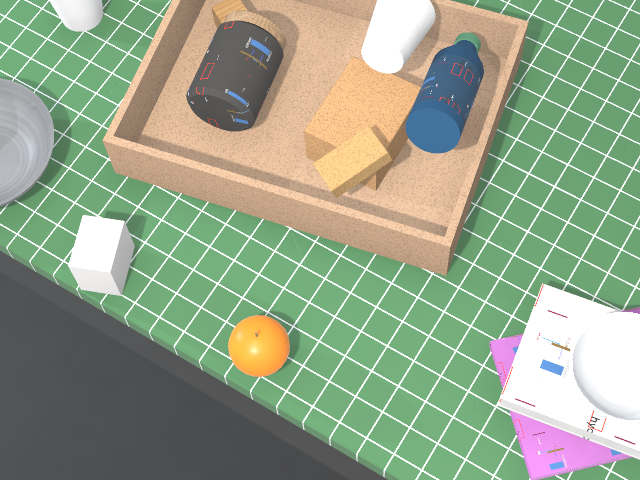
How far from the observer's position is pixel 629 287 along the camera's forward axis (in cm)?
133.4

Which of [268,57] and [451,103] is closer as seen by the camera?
[451,103]

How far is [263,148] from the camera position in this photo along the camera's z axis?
1.422 m

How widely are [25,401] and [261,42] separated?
41.48 inches

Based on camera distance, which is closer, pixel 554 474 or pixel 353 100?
pixel 554 474

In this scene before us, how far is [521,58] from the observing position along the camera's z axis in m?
1.465

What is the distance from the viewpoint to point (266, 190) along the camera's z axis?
4.320ft

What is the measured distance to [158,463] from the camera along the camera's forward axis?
213.2 cm

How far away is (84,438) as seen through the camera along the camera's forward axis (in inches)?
84.90

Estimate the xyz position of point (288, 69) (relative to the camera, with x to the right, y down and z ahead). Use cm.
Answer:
(-3.8, -20.4, 146.7)

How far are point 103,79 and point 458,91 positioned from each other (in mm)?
441

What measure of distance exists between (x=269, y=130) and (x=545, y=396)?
44.7cm

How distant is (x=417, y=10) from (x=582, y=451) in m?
0.514

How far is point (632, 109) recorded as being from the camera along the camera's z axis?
142.9 cm

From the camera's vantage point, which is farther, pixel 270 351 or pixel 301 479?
pixel 301 479

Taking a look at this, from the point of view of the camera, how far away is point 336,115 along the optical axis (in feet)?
4.480

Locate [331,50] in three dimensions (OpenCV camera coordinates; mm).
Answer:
(14, -228, 1476)

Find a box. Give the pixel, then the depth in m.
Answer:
(361,109), 1.368 m
